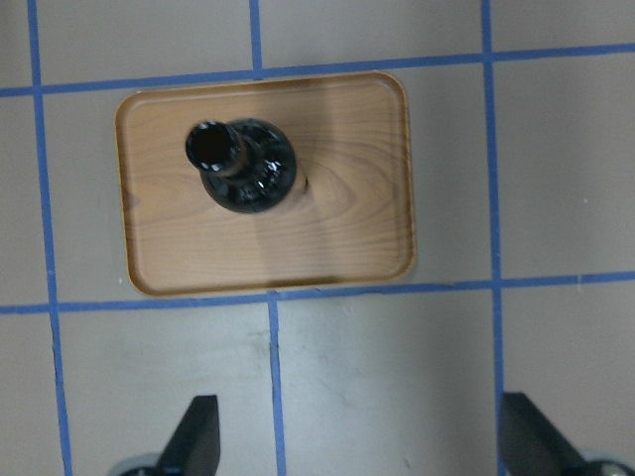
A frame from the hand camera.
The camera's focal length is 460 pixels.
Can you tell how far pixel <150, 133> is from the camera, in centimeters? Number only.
49.6
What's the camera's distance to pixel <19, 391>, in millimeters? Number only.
515
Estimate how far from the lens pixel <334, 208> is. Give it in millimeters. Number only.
492
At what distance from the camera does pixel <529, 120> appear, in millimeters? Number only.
483
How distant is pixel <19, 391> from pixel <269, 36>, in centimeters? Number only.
48.2
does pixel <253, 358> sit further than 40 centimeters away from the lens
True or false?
true
